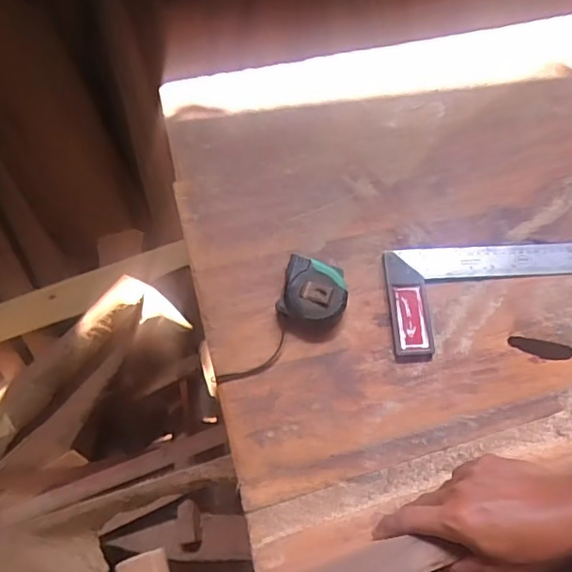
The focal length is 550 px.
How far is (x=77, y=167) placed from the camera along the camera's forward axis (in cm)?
112.2

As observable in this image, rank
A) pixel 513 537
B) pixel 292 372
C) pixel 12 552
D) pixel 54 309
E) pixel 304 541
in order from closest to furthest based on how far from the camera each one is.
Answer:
pixel 513 537 → pixel 304 541 → pixel 292 372 → pixel 12 552 → pixel 54 309

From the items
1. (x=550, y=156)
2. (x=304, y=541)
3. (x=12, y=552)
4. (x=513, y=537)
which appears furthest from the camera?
(x=12, y=552)

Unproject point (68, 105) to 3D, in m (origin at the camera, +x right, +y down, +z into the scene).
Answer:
(-0.436, -0.362, 1.120)

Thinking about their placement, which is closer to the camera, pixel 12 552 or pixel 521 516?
pixel 521 516

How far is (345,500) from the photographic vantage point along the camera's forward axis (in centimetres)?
53.1

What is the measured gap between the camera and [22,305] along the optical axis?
1053 mm

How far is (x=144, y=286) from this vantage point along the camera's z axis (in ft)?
3.034

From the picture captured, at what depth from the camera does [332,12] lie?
73.16 inches

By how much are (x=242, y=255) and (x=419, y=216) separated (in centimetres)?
21.2

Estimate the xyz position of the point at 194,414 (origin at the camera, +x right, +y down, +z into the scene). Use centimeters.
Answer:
(-19.8, 28.0, 119.9)

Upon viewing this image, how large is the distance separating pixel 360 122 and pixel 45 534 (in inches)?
31.28

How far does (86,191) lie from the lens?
3.648 feet

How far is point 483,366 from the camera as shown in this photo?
575 mm

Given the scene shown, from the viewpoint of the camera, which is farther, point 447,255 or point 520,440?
point 447,255

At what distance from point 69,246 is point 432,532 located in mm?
912

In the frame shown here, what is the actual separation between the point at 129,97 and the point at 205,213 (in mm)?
650

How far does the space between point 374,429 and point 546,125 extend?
1.490 feet

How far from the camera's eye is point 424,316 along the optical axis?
1.935 feet

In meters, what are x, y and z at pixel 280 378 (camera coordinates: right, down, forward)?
(-0.006, 0.096, 0.569)

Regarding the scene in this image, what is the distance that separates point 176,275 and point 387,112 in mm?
506

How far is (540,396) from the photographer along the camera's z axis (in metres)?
0.565

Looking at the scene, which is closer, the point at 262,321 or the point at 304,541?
the point at 304,541
